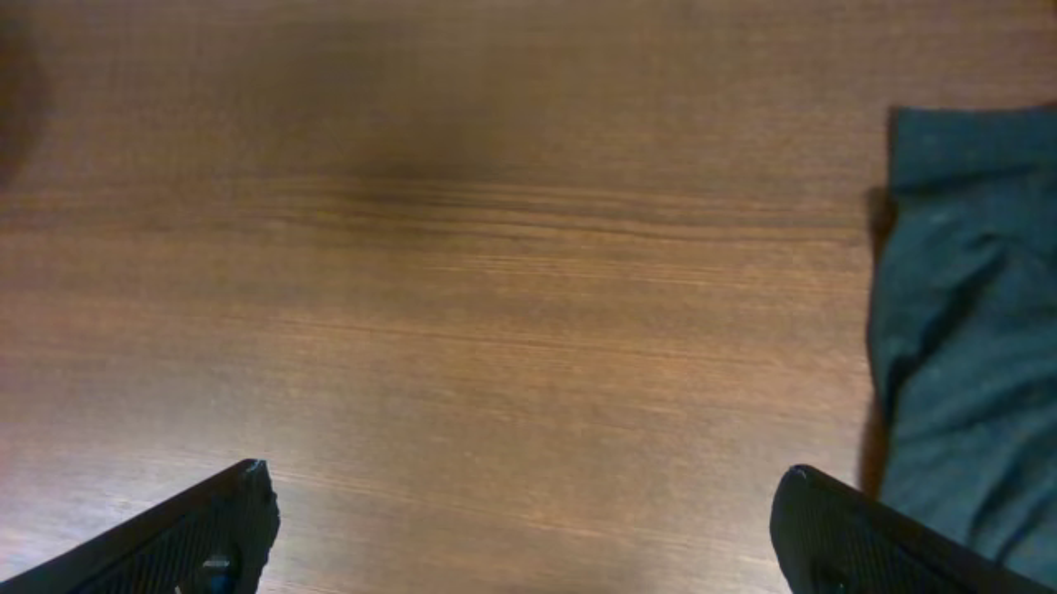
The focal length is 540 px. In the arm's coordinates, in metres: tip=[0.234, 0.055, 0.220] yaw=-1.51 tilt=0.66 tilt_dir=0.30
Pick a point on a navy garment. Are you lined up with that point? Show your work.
Navy garment: pixel (963, 307)
Where the gripper would land if it went straight down: (595, 434)
Gap right in the picture ≈ 0.198 m
Gap up in the picture ≈ 0.069 m
Picture right, in the arm's axes = (cos(yaw), sin(yaw)) = (cos(-1.51), sin(-1.51)) = (0.061, -0.998)
Picture up, in the arm's axes = (-sin(yaw), cos(yaw)) = (0.998, 0.061)
Move = gap right * picture right + gap up * picture up = 0.198 * (0.061, -0.998) + 0.069 * (0.998, 0.061) = (0.081, -0.193) m
Goal = tip + move = (0.234, 0.055) + (0.081, -0.193) = (0.315, -0.138) m
Length of the move = sqrt(0.081^2 + (-0.193)^2) = 0.209 m
Lined up (within 0.02 m)? 0.209 >= 0.02, so no
